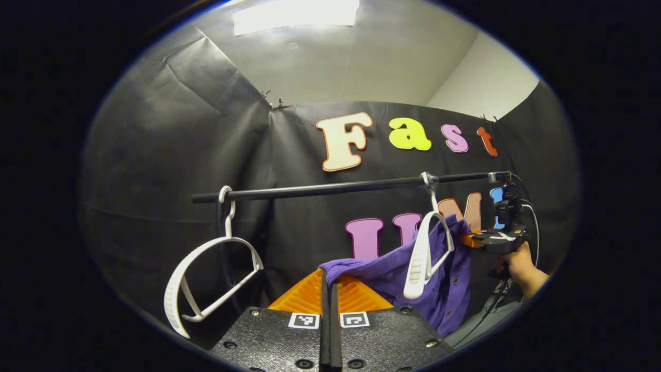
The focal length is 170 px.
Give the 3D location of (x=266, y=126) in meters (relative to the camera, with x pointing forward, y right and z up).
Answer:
(0.688, -0.291, 0.309)

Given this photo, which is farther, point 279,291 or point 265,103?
point 265,103

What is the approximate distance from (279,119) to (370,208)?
685 mm

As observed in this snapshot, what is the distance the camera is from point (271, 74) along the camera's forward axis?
1.370 m

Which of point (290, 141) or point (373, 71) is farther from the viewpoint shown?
point (373, 71)

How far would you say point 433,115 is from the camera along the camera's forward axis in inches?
31.37

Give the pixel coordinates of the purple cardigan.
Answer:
(444,281)

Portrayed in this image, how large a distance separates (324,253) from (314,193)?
1.374 ft

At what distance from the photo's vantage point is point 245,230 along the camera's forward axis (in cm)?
43.4

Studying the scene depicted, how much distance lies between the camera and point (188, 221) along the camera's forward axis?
0.247 m

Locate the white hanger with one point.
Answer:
(421,255)

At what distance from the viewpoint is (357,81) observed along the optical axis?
5.114ft

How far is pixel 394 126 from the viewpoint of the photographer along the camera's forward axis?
747 millimetres

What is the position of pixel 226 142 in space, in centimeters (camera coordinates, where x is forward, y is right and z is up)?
(42.0, -31.2, 15.0)

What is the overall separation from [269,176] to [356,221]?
38.0 centimetres

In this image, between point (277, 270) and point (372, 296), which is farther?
point (277, 270)

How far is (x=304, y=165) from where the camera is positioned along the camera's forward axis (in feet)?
2.262

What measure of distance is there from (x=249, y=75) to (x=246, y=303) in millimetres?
2147

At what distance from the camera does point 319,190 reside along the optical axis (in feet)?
0.775
